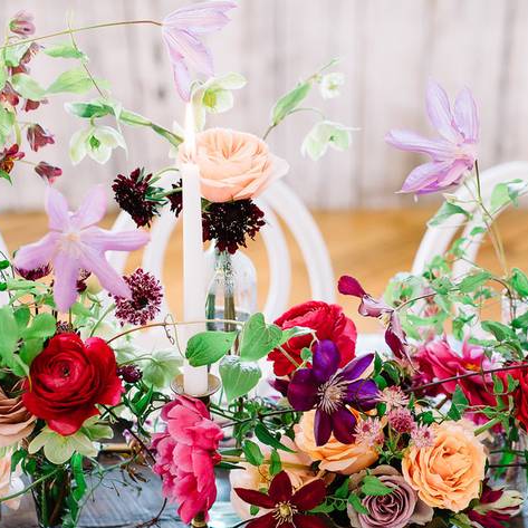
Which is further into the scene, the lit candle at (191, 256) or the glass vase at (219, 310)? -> the glass vase
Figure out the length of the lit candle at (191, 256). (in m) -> 0.22m
